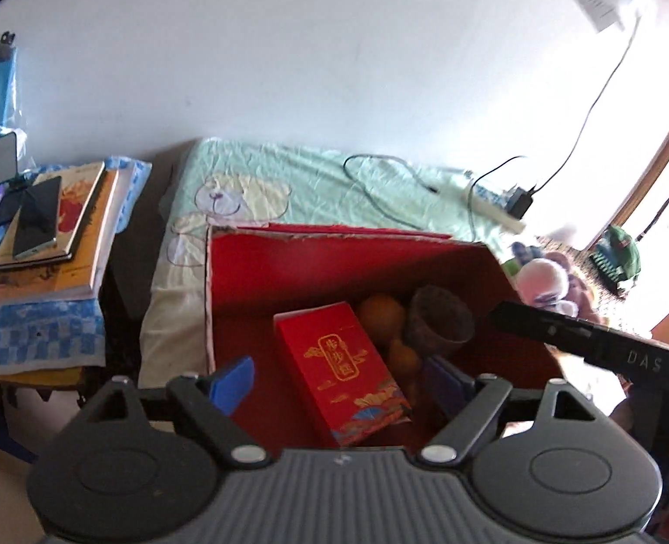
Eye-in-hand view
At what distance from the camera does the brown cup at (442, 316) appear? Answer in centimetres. Close to 38.9 cm.
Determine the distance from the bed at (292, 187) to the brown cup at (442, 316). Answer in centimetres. About 32.1 cm, straight-line.
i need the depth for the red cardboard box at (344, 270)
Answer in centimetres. About 31.2 cm.
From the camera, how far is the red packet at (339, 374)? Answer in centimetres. About 27.7 cm.
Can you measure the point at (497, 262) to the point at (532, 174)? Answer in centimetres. Estimated: 73.2 cm.
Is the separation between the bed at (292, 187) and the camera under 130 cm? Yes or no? Yes.
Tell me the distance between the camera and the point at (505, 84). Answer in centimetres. That's 60.4 cm.
